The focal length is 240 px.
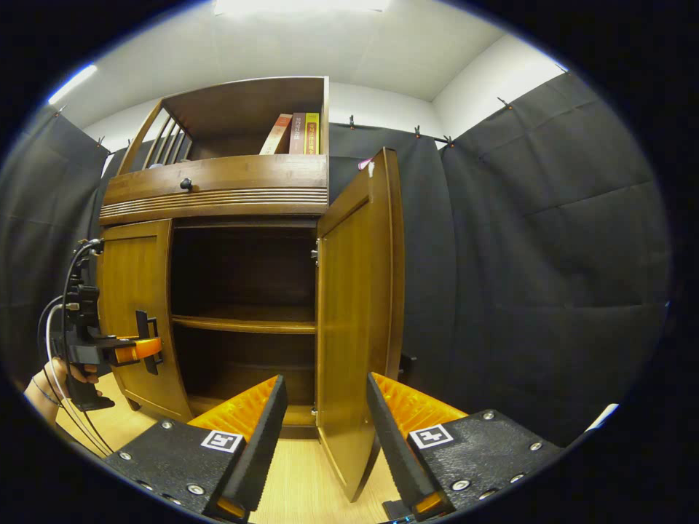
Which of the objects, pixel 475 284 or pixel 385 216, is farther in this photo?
pixel 475 284

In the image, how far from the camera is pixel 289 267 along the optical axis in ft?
2.517

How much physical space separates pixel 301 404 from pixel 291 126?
3.041 ft

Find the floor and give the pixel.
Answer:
(301, 473)

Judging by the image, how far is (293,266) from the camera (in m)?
0.770

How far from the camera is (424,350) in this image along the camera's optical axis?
0.952 m

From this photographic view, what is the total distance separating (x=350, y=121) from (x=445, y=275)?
1048 millimetres

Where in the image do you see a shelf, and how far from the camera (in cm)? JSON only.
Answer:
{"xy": [242, 324], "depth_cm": 40.0}

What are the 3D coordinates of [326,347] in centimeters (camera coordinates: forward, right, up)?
(35.4, -3.4, -15.7)

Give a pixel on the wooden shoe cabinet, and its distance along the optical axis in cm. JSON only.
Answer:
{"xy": [213, 191], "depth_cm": 38.3}

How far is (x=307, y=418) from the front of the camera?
0.438 meters

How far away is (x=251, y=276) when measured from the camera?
744 millimetres

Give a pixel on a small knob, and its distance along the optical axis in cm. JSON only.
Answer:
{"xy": [186, 184], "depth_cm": 35.6}

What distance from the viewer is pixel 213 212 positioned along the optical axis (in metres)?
0.377

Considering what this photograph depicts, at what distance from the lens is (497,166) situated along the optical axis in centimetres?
77.6

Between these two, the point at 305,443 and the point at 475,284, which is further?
the point at 475,284

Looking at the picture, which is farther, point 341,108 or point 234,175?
point 341,108

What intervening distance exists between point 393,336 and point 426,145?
1.302 m

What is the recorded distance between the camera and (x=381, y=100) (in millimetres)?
1543

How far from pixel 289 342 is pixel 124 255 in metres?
0.616

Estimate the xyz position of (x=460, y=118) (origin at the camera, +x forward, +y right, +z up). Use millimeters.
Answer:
(1438, 987, 1344)
